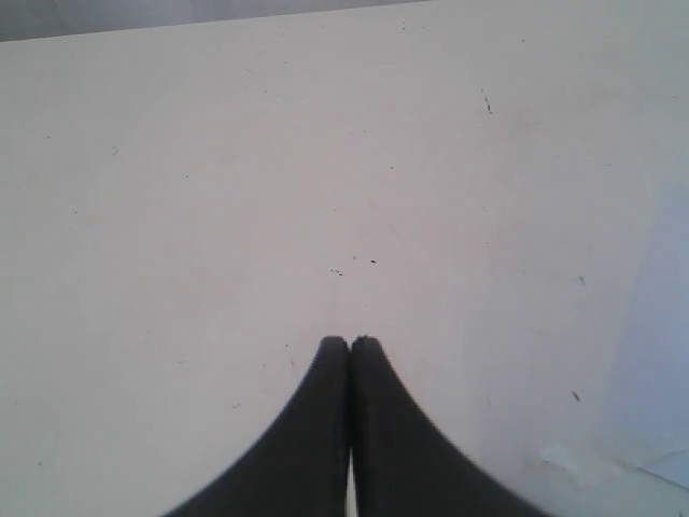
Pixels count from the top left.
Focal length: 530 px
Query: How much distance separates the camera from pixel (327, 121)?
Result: 468 mm
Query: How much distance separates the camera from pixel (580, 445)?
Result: 233 mm
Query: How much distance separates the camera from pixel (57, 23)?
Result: 705 mm
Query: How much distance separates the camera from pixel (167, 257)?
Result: 356 mm
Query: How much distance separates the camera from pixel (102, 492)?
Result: 241 mm
